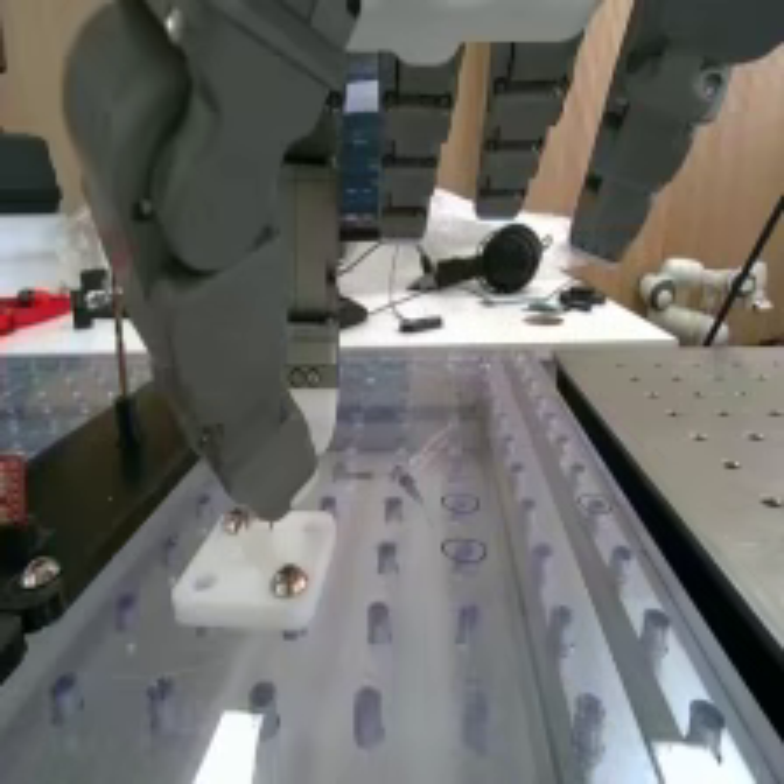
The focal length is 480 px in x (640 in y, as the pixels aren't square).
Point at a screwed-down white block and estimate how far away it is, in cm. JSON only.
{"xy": [225, 600], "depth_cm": 12.7}
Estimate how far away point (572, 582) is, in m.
0.139
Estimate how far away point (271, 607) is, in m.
0.125
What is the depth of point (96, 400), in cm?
28.8
